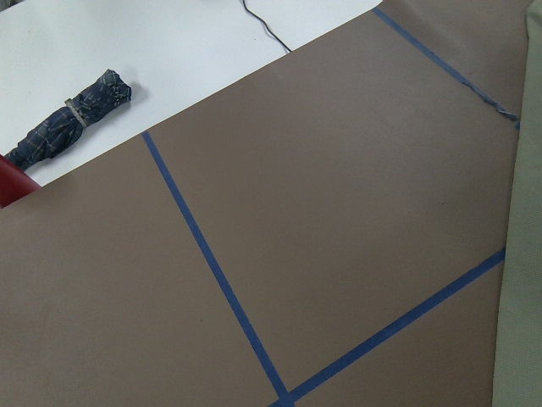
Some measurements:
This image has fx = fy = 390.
Roughly how much farther back than the spot at (279, 320) is the spot at (137, 253)?
About 0.062 m.
Distance, the spot at (137, 253) to the spot at (350, 280)?
About 0.253 m.
the camera and the spot at (218, 169) more than 1 m apart?
No.
Is the spot at (71, 263) more than 0.9 m from where the picture was taken?
No.
